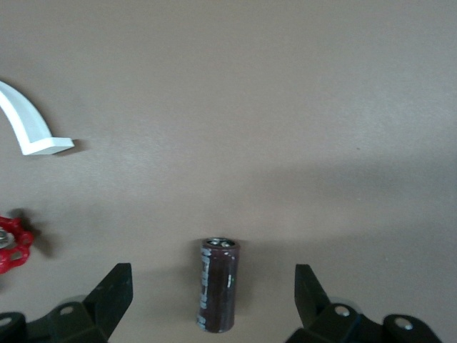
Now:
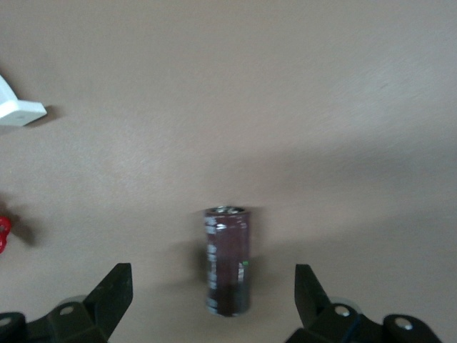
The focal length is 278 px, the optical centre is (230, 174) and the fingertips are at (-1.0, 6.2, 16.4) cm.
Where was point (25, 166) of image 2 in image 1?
[50, 188]
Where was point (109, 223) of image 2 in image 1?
[118, 243]
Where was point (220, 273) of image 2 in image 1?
[210, 296]
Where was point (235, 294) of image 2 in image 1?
[222, 314]
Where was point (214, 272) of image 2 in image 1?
[205, 295]
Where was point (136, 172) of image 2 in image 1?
[145, 202]
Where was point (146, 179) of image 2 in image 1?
[153, 209]
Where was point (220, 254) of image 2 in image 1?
[211, 280]
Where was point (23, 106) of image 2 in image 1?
[57, 142]
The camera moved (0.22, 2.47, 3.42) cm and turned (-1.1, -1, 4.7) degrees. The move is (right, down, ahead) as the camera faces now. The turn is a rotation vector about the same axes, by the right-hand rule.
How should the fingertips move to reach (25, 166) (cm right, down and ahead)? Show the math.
Same point in image 1: (50, 188)
Lens distortion: small
Corrected for the turn = (50, 188) rotated by (1.1, 1, -4.7) degrees = (59, 197)
Disparity in x = 59 - 25 = 34 px
Pixels from centre = 59 - 230 = -171 px
Depth = (focal length × move right - pixels from centre × move ahead) / disparity = (278 × 0.22 - (-171) × 3.42) / 34 = (61.16 - (-584.82)) / 34 = 645.98 / 34 = 19.0 cm
Right of the camera ≈ -14.2 cm
Down from the camera ≈ -0.6 cm
Offset = (right, down, depth) - fingertips = (-14.2, -0.6, 19.0) - (-1.0, 6.2, 16.4) = (-13.2, -6.8, 2.6) cm
Between the fingers? no
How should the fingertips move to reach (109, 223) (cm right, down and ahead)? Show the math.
Same point in image 1: (118, 243)
Lens distortion: small
Corrected for the turn = (118, 243) rotated by (1.1, 1, -4.7) degrees = (130, 246)
Disparity in y = 246 - 223 = 23 px
Pixels from centre = 246 - 174 = 72 px
Depth = (focal length × move down - pixels from centre × move ahead) / disparity = (278 × 2.47 - 72 × 3.42) / 23 = (686.66 - 246.24) / 23 = 440.42 / 23 = 19.1 cm
Right of the camera = (x - centre x) × depth / focal length = (109 - 230) × 19.1 / 278 = -8.3 cm
Down from the camera = (y - centre y) × depth / focal length = (223 - 174) × 19.1 / 278 = 3.4 cm
Offset = (right, down, depth) - fingertips = (-8.3, 3.4, 19.1) - (-1.0, 6.2, 16.4) = (-7.3, -2.8, 2.7) cm
Between the fingers? no
